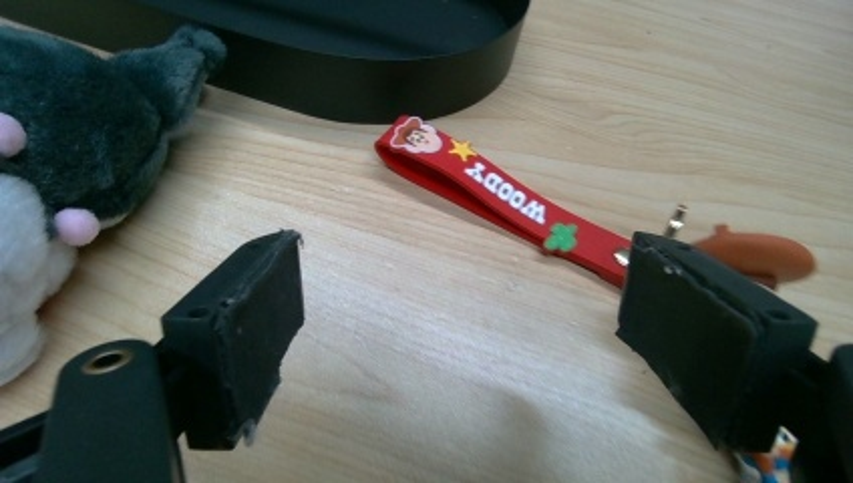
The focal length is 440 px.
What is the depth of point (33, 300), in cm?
10.4
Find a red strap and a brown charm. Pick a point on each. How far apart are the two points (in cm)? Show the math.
Red strap: pixel (497, 198), depth ≈ 15.4 cm
Brown charm: pixel (759, 252), depth ≈ 11.1 cm
Difference across the image ≈ 6.3 cm
Depth difference = 15.4 - 11.1 = 4.3 cm
Total distance = sqrt(difference across the image^2 + depth difference^2) = sqrt(6.3^2 + 4.3^2) = 7.6 cm
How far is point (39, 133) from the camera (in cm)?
10.7
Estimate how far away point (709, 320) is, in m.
0.070
